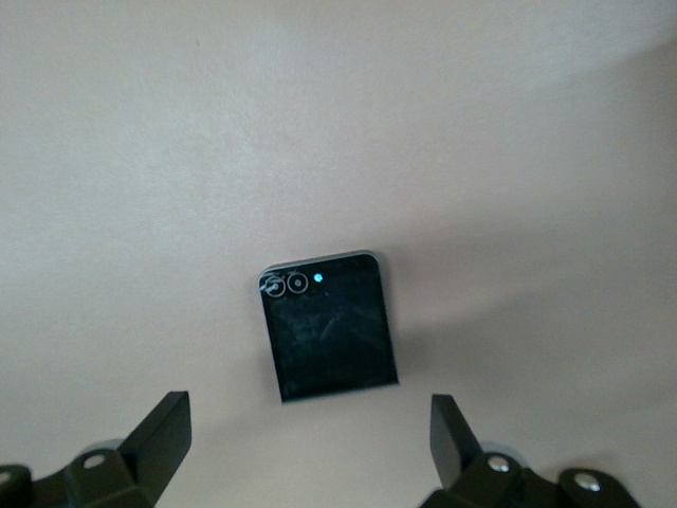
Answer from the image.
<question>What's the along-axis gap between the gripper tips and the small black phone? In meters, please. Digits only.</question>
<answer>0.08</answer>
<question>In the hand cam, gripper up or down to aim squarely at the small black phone?</question>
<answer>up</answer>
